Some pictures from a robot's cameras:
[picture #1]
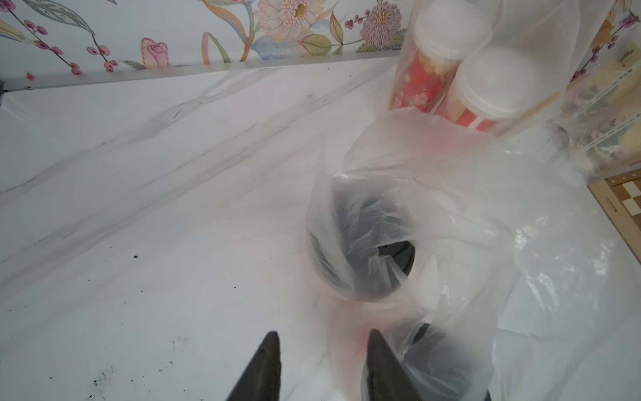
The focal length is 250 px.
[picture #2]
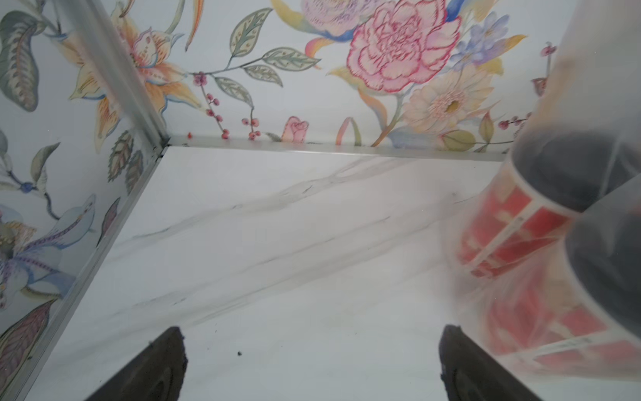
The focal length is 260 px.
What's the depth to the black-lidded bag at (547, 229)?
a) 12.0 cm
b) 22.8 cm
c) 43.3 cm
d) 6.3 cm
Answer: b
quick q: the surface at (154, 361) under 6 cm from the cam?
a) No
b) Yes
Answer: a
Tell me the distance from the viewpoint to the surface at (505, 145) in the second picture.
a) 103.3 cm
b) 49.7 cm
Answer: b
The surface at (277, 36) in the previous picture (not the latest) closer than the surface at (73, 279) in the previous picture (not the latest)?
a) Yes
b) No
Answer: b
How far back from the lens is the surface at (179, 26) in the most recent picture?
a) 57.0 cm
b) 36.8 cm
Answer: b
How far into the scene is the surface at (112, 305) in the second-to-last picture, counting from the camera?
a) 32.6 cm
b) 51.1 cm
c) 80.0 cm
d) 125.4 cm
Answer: a
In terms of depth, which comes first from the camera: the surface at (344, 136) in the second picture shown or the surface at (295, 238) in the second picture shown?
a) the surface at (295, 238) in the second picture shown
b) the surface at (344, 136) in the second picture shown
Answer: a
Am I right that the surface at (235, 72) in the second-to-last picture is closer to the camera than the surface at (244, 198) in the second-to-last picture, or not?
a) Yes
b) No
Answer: b
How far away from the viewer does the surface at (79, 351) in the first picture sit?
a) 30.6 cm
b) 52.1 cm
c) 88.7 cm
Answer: a
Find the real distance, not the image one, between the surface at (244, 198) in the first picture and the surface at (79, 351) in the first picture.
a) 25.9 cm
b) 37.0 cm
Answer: a
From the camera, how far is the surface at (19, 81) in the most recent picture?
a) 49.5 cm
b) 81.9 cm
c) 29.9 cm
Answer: c
